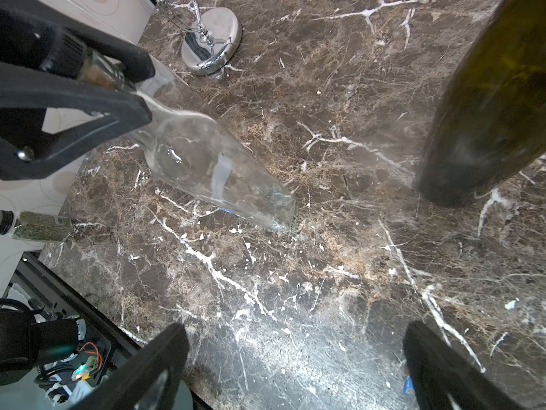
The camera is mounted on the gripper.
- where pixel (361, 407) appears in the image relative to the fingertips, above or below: Below
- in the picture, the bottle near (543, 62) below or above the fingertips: Above
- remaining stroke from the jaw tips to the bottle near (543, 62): 5.3 centimeters
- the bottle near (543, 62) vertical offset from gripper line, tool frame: Up by 9.5 centimeters
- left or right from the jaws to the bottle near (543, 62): Right
